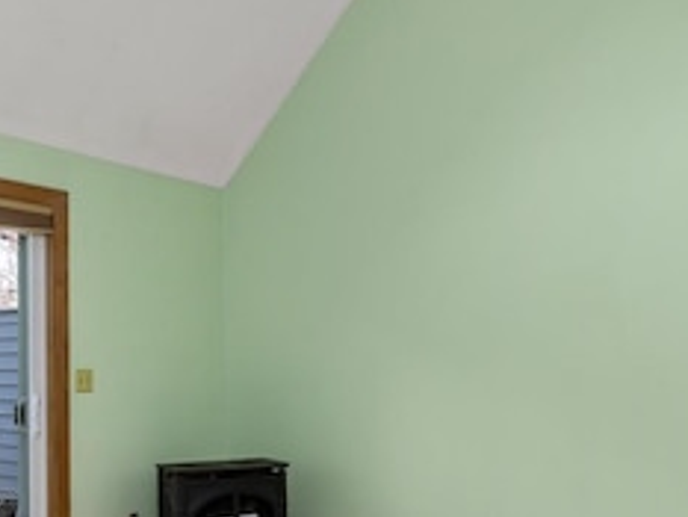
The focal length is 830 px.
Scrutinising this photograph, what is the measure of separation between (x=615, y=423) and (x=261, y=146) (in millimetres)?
2453

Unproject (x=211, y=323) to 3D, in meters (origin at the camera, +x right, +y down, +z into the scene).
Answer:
(-0.82, 0.40, 4.95)

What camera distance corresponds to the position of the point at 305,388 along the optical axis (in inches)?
186

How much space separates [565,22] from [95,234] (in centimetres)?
241

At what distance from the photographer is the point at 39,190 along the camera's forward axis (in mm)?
3904

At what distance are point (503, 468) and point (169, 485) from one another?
1618mm

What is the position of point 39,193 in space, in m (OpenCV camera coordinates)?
(-1.48, -0.32, 3.90)

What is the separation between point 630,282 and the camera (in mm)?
3935

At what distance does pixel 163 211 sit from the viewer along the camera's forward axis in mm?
4675

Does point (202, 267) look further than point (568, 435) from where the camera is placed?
Yes

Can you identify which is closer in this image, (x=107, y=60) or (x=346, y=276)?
(x=107, y=60)

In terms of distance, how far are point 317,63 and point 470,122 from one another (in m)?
1.00

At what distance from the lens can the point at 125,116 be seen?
421cm

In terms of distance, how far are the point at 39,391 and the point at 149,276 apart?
3.08 feet

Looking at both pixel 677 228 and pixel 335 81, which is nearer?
pixel 677 228

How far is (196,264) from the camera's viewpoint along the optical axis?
4883mm

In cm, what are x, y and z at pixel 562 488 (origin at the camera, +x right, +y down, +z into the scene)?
(96, 107, 396)

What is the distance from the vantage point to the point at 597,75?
161 inches

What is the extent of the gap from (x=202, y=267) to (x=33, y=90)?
157cm

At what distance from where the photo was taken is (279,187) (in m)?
4.95

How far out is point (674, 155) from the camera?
3.90 metres
